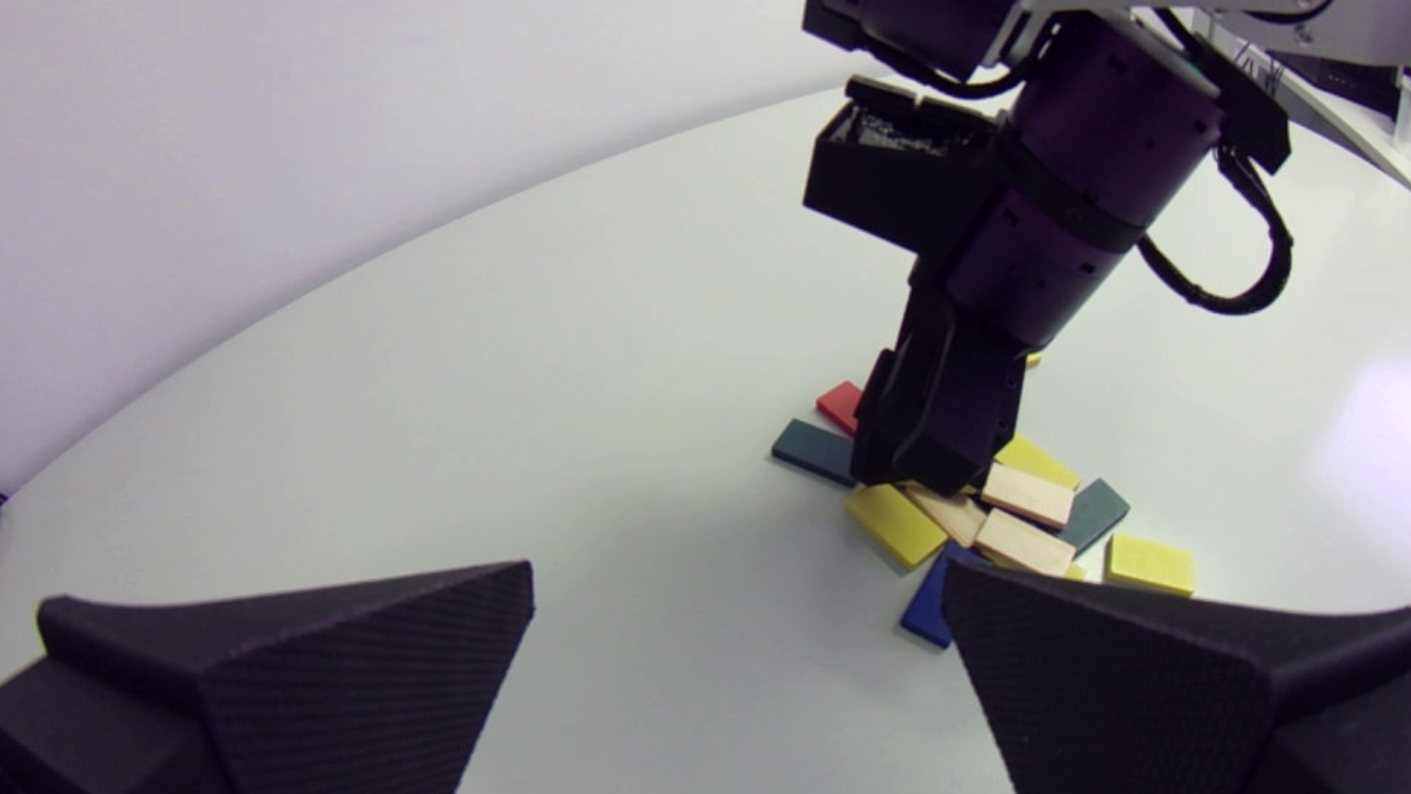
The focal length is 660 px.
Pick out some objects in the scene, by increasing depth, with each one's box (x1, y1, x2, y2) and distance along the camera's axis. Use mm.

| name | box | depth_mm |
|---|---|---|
| blue block | [900, 542, 986, 648] | 234 |
| yellow block | [1105, 533, 1195, 596] | 235 |
| beige wooden block | [974, 508, 1075, 577] | 248 |
| blue block | [1059, 479, 1130, 554] | 256 |
| yellow block | [845, 484, 945, 570] | 261 |
| beige wooden block | [904, 484, 986, 548] | 263 |
| beige wooden block | [981, 463, 1075, 530] | 263 |
| yellow block | [995, 433, 1079, 488] | 283 |
| blue block | [772, 420, 856, 487] | 300 |
| red plastic object | [815, 382, 862, 436] | 315 |

